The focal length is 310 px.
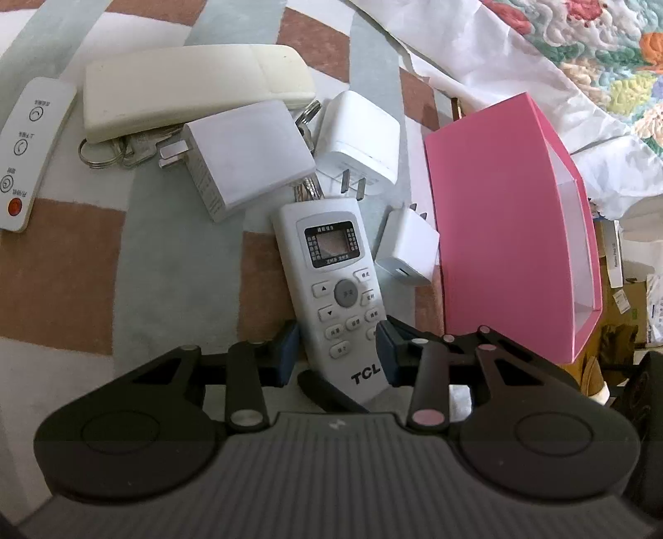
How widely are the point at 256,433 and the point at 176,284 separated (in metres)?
0.101

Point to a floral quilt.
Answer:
(589, 54)

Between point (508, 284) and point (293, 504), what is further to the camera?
point (508, 284)

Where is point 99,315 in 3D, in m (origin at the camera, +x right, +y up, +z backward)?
(-0.107, -0.027, -0.110)

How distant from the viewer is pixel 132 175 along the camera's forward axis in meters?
0.127

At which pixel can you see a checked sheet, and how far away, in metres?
[178, 265], 0.137 metres

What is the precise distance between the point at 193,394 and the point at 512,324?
0.675 ft

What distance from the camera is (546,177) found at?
0.172m

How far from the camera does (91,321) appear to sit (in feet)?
0.352

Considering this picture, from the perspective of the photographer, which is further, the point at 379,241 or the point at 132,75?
the point at 379,241

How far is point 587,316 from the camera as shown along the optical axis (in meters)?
0.302

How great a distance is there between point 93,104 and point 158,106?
0.115 feet

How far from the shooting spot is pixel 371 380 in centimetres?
17.0

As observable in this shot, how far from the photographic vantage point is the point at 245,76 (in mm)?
149

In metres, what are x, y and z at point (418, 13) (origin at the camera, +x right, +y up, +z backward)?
(0.084, 0.240, -0.229)

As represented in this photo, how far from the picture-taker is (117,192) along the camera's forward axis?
0.399 feet

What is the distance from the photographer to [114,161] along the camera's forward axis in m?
0.121

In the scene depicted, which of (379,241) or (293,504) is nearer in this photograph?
(293,504)

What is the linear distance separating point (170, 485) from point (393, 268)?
186 mm
